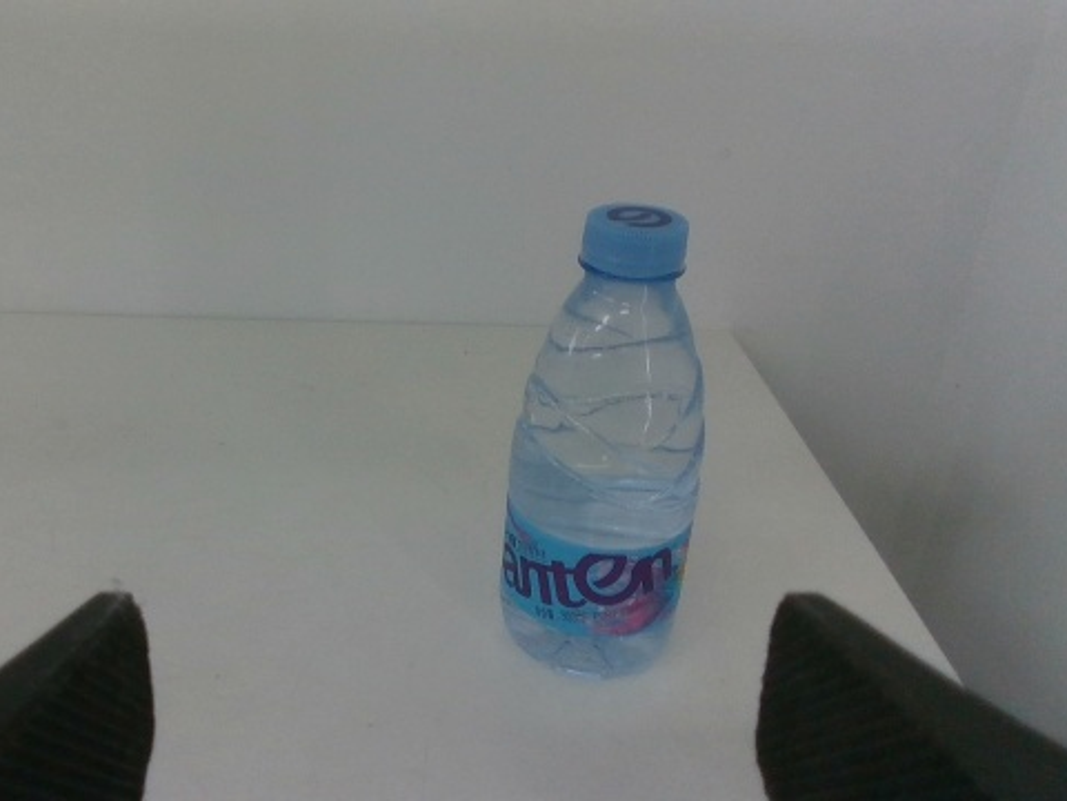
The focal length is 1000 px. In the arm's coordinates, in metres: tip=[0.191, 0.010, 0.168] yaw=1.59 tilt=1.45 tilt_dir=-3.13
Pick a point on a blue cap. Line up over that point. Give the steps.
Blue cap: pixel (634, 234)
Where the gripper would land: below the picture
Gap right in the picture: about 0.062 m
Gap up in the picture: about 0.201 m
Picture right, in the arm's axes = (cos(yaw), sin(yaw)) = (cos(1.59), sin(1.59)) = (-0.019, 1.000)
Picture up, in the arm's axes = (-sin(yaw), cos(yaw)) = (-1.000, -0.019)
Move = gap right * picture right + gap up * picture up = 0.062 * (-0.019, 1.000) + 0.201 * (-1.000, -0.019) = (-0.202, 0.058) m
New position = tip + move = (0.191, 0.010) + (-0.202, 0.058) = (-0.011, 0.068) m
Distance to move = sqrt((-0.202)^2 + 0.058^2) = 0.210 m
Already lined up (within 0.02 m)? 0.210 >= 0.02, so no
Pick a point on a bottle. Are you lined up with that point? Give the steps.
Bottle: pixel (610, 432)
Where the gripper would land: below the picture
Gap right in the picture: about 0.064 m
Gap up in the picture: about 0.194 m
Picture right, in the arm's axes = (cos(yaw), sin(yaw)) = (cos(1.59), sin(1.59)) = (-0.019, 1.000)
Picture up, in the arm's axes = (-sin(yaw), cos(yaw)) = (-1.000, -0.019)
Move = gap right * picture right + gap up * picture up = 0.064 * (-0.019, 1.000) + 0.194 * (-1.000, -0.019) = (-0.195, 0.060) m
New position = tip + move = (0.191, 0.010) + (-0.195, 0.060) = (-0.004, 0.070) m
Distance to move = sqrt((-0.195)^2 + 0.060^2) = 0.204 m
Lined up (within 0.02 m)? 0.204 >= 0.02, so no
